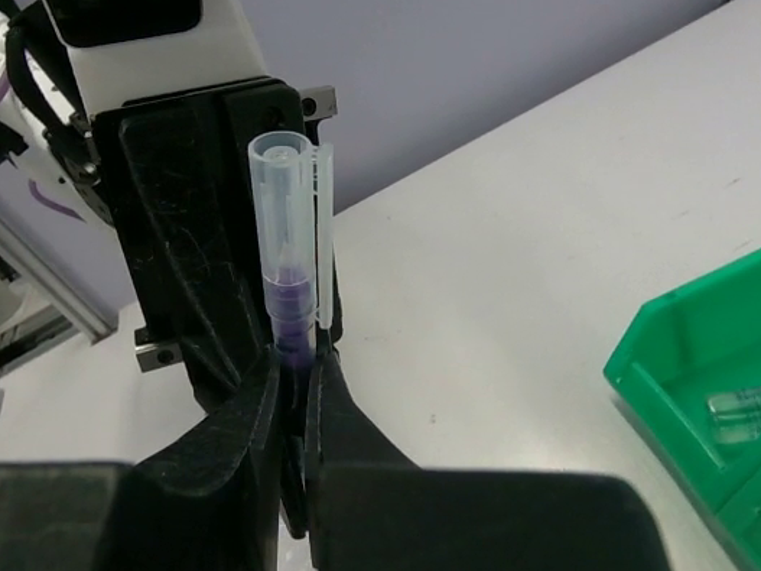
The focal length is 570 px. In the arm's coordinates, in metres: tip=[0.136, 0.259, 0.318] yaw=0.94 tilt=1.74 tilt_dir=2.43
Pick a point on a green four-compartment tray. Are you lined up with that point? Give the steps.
Green four-compartment tray: at (695, 344)
Where the gripper would land if lowered straight down: below the image
Offset right in the image ≈ 0.162 m
Offset up in the image ≈ 0.183 m
Image right, in the arm's axes = (cos(yaw), sin(yaw)) = (cos(0.94), sin(0.94)) = (0.590, 0.808)
Image up, in the arm's axes = (-sin(yaw), cos(yaw)) = (-0.808, 0.590)
Move = offset right · image right + offset up · image up = 0.162 · (0.590, 0.808) + 0.183 · (-0.808, 0.590) = (-0.052, 0.239) m
New position = tip + move = (0.136, 0.259) + (-0.052, 0.239) = (0.084, 0.498) m
Length of the move = √((-0.052)² + 0.239²) = 0.245 m
Lined up (within 0.02 m)? 0.245 ≥ 0.02, so no
